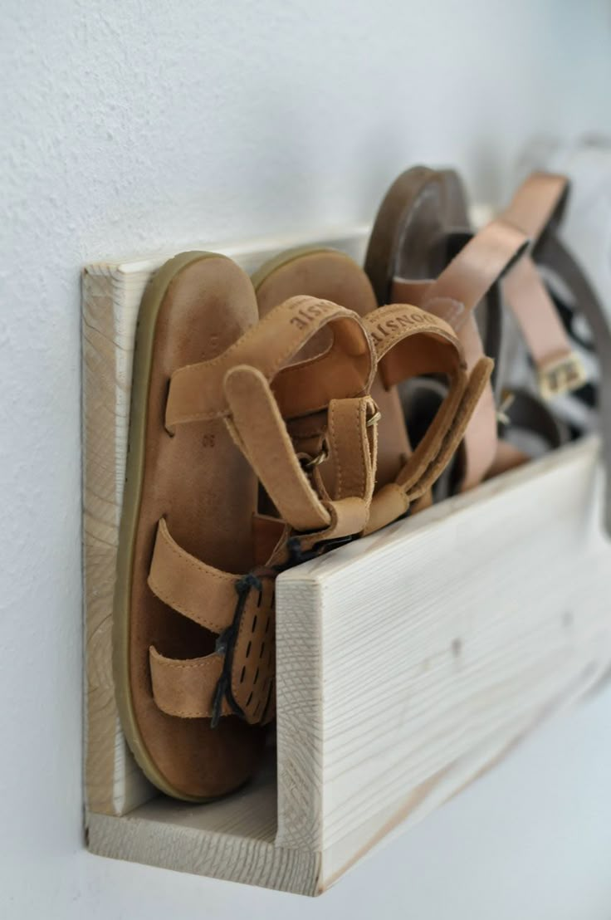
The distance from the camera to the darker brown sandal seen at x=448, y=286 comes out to twenty-eight inches.
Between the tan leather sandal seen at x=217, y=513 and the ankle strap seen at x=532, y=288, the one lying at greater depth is the ankle strap.
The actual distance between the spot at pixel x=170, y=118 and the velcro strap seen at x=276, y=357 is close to five inches.
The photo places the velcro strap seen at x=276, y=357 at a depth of twenty-three inches.
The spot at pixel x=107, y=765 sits twenty-five inches from the camera.
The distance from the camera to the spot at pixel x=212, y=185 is twenty-seven inches.
